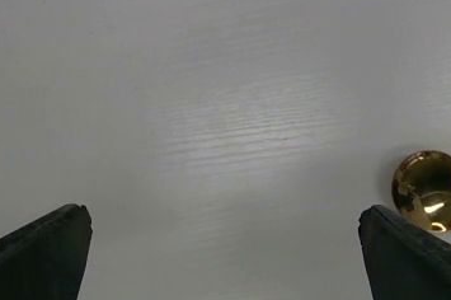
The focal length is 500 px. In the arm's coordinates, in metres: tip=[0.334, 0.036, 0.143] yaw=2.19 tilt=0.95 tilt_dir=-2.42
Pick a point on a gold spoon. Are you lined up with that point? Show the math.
Gold spoon: at (432, 190)
Going straight down, the gripper lands at: (266, 197)
Gap right in the image: about 0.085 m
Gap up in the image: about 0.005 m
Image right, in the arm's axes = (cos(yaw), sin(yaw)) = (cos(2.19), sin(2.19)) = (-0.580, 0.814)
Image up, in the arm's axes = (-sin(yaw), cos(yaw)) = (-0.814, -0.580)
Move = gap right * image right + gap up * image up = 0.085 * (-0.580, 0.814) + 0.005 * (-0.814, -0.580) = (-0.053, 0.066) m
Target = tip + move = (0.334, 0.036) + (-0.053, 0.066) = (0.281, 0.102) m
Length of the move = sqrt((-0.053)^2 + 0.066^2) = 0.085 m
Lined up (within 0.02 m)? 0.085 >= 0.02, so no
